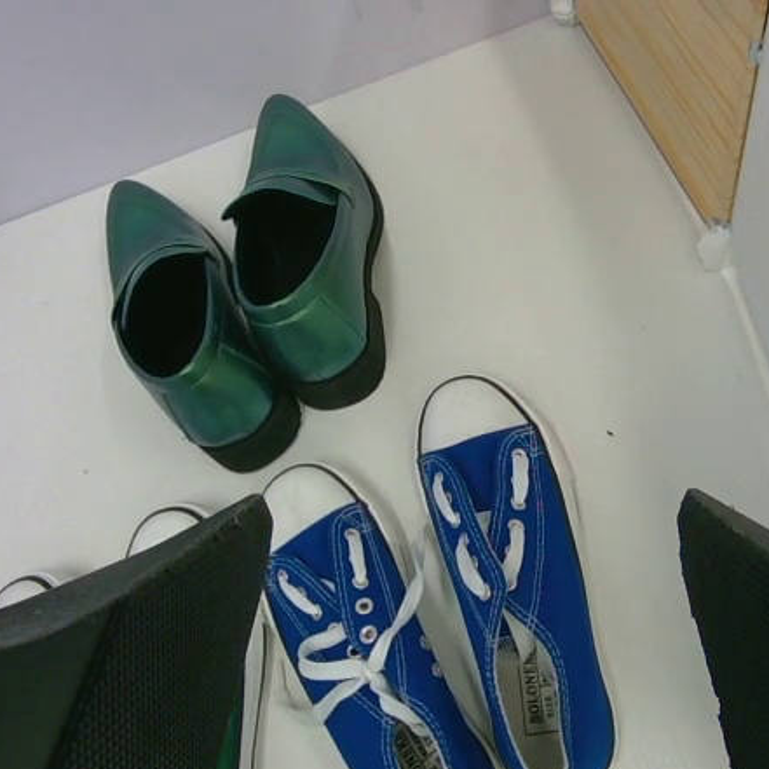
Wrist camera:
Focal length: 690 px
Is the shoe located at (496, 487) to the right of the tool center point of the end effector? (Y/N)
Y

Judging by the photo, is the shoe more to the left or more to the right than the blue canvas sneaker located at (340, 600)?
right

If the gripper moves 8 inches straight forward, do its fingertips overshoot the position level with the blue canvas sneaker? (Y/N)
Y

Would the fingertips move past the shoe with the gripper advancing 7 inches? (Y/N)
Y

